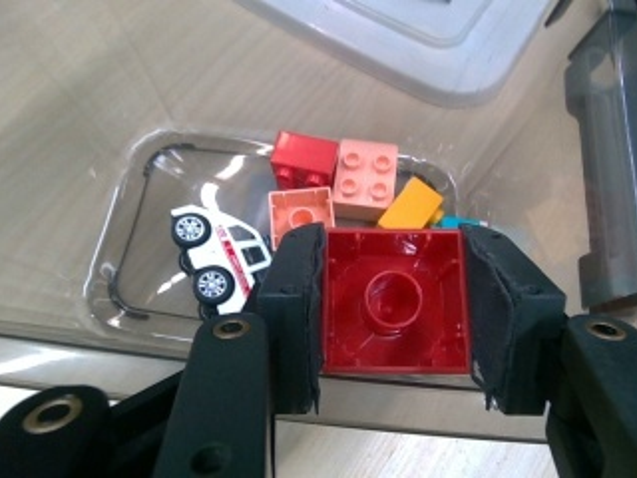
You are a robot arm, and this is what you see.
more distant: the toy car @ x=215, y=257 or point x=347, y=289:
toy car @ x=215, y=257
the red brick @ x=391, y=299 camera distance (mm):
102
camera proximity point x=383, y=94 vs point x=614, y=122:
point x=614, y=122
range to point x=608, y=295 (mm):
113
